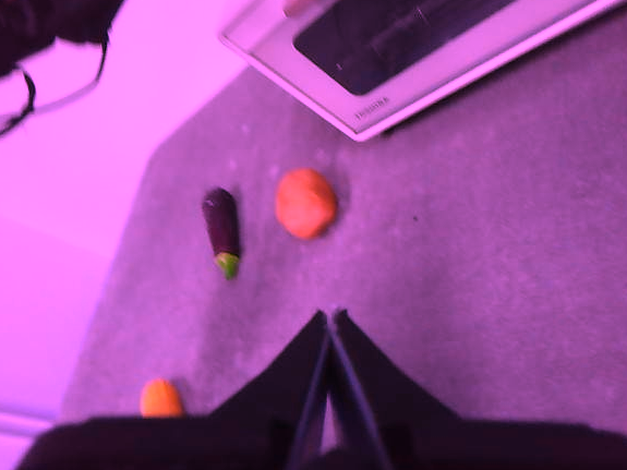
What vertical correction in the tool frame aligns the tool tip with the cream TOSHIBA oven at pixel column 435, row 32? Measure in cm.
7.5 centimeters up
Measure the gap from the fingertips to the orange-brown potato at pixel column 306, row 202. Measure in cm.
36.2 centimeters
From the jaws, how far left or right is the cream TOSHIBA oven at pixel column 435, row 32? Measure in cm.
8.0 centimeters to the right
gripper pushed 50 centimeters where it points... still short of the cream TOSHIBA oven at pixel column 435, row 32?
no
